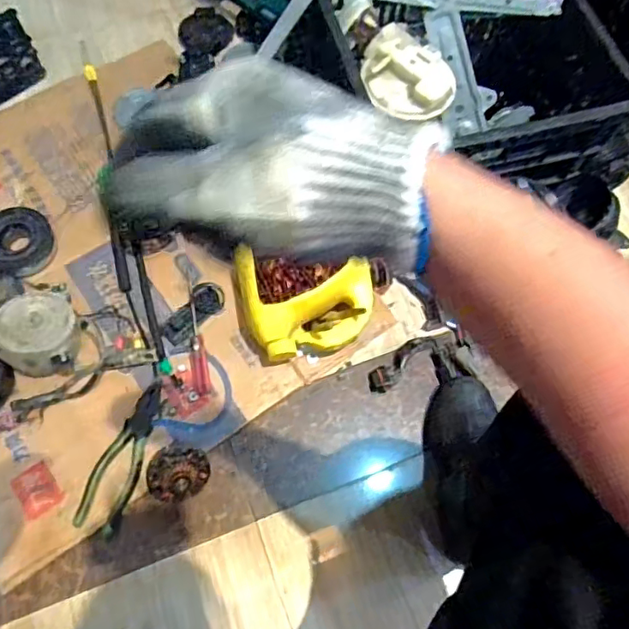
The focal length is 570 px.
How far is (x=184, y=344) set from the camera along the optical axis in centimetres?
81.9

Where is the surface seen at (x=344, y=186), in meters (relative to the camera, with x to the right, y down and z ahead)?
(0.011, -0.046, 0.201)

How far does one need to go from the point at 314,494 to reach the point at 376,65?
0.563m

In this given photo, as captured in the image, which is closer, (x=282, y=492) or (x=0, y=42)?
(x=282, y=492)

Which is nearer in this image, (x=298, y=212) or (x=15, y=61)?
(x=298, y=212)

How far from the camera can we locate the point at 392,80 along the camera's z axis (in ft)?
2.319

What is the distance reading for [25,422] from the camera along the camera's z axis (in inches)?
30.43

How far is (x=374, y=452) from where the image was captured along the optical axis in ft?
2.603

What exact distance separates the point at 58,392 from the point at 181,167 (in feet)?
2.145

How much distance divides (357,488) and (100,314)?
44.7 centimetres

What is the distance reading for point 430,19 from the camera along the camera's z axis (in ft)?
2.493

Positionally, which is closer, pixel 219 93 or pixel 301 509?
pixel 219 93

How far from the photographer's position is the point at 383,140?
0.663ft

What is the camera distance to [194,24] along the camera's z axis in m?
1.111

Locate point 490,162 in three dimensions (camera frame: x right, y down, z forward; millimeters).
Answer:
(223, -192, 717)

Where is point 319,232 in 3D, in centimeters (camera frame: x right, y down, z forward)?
(0.2, -3.0, 21.0)

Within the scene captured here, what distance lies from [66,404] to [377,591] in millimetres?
484

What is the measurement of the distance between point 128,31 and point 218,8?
0.621 ft

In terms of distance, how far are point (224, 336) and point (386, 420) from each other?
264mm

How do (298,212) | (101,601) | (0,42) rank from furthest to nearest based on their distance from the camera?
(0,42) → (101,601) → (298,212)

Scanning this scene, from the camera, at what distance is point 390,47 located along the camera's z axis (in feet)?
2.342

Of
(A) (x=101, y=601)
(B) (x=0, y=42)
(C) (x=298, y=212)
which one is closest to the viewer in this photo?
(C) (x=298, y=212)

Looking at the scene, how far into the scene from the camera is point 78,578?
0.712m
